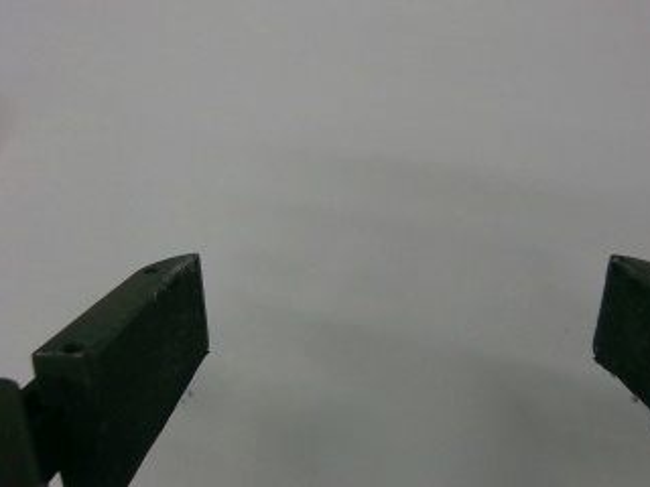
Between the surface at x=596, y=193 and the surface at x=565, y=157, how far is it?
~0.019 m
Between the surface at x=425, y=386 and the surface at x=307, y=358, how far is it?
~0.033 m
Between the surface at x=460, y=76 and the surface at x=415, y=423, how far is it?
~0.147 m
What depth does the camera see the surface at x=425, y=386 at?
~0.117 m
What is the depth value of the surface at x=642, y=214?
~0.141 m
